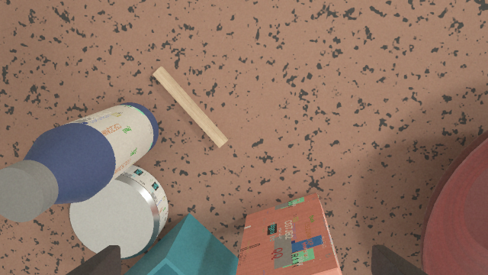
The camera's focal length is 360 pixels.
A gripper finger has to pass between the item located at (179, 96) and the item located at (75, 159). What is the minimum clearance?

approximately 3 cm

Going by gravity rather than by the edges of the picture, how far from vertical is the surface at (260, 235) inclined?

approximately 0°

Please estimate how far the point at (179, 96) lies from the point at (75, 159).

approximately 12 cm

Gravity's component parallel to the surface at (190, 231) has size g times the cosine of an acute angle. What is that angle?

approximately 0°

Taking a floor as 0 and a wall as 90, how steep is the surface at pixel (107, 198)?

approximately 0°

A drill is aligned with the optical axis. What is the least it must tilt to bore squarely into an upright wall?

approximately 75°

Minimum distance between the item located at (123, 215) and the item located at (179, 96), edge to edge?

approximately 7 cm

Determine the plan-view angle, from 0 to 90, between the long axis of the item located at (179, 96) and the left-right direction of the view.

approximately 48°

